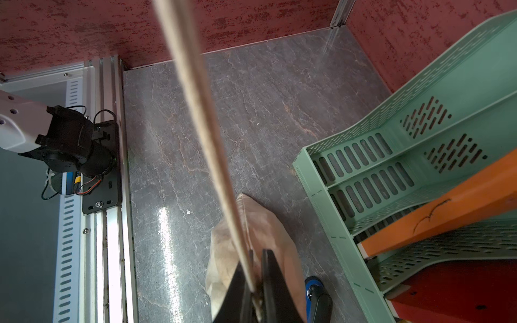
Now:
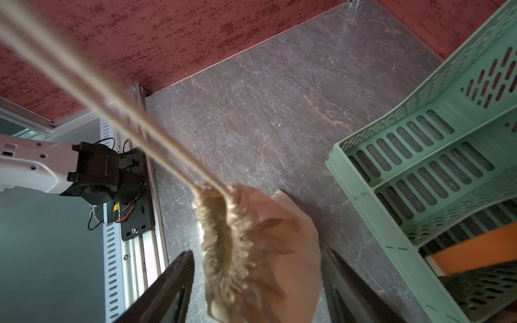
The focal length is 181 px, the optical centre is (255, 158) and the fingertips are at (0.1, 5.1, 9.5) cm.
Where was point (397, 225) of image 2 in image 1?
[341, 219]
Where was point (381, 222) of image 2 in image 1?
[330, 216]
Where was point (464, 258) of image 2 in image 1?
[380, 242]
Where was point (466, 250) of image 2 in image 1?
[382, 235]
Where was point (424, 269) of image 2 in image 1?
[355, 253]
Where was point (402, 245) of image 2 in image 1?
[342, 235]
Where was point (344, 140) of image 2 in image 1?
[311, 145]
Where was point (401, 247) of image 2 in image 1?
[342, 236]
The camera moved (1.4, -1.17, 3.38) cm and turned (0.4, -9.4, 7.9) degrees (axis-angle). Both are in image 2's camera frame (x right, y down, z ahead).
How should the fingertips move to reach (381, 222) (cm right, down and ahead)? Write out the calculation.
In image 1: (330, 216)
Lens distortion: small, but non-square pixels can throw off triangulation
Depth by eye ≈ 27.2 cm
Right of the camera ≈ 19.0 cm
Down from the camera ≈ 9.1 cm
Offset = (right, down, depth) - fingertips = (19.0, 9.1, 27.2) - (0.1, 5.1, 9.5) = (18.9, 4.0, 17.7) cm
If I closed now, would that point be between the fingertips? no
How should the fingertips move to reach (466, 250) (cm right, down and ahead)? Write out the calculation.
In image 1: (382, 235)
Lens distortion: small
With the camera's turn undone = (382, 235) rotated by (-0.4, 9.4, -7.9) degrees = (445, 225)
Parallax in y = 225 - 250 = -25 px
Pixels from centre = 225 - 158 = 67 px
Depth = (focal length × move down - pixels from centre × move ahead) / parallax = (181 × (-1.17) - 67 × 3.38) / (-25) = (-211.77 - 226.46) / (-25) = -438.23 / (-25) = 17.5 cm
Right of the camera ≈ 20.5 cm
Down from the camera ≈ 8.3 cm
Offset = (right, down, depth) - fingertips = (20.5, 8.3, 17.5) - (0.1, 5.1, 9.5) = (20.4, 3.2, 8.0) cm
If I closed now, would that point be between the fingertips? no
